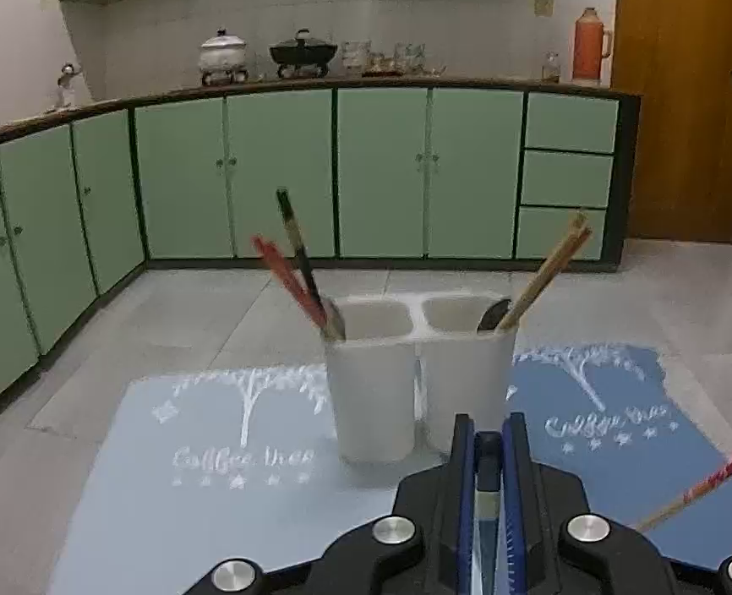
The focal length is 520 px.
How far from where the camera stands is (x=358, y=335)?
422mm

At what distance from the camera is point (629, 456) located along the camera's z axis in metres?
0.392

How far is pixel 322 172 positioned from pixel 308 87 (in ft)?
1.132

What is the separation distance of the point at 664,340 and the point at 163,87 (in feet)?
8.586

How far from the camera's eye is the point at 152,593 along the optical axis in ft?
0.984

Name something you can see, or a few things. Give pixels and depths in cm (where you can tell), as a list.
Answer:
- mat [217,481]: 40.6 cm
- dark chopstick [488,532]
- white holder [376,395]: 38.9 cm

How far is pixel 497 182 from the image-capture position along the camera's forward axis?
1938 millimetres

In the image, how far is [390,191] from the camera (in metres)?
2.020

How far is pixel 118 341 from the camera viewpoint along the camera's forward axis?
168.9 cm

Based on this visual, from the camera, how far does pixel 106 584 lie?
30.3cm

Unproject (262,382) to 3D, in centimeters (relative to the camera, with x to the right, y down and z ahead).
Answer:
(-11.0, 8.7, 53.0)

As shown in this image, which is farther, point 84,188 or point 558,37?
point 558,37

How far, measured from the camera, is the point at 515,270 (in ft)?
6.829

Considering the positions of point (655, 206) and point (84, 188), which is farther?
point (655, 206)

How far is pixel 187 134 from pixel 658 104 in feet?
7.303

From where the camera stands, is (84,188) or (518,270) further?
(518,270)

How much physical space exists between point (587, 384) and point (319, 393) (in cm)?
27.5

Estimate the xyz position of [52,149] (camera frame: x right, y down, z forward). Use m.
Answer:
(-1.136, -0.497, 1.534)
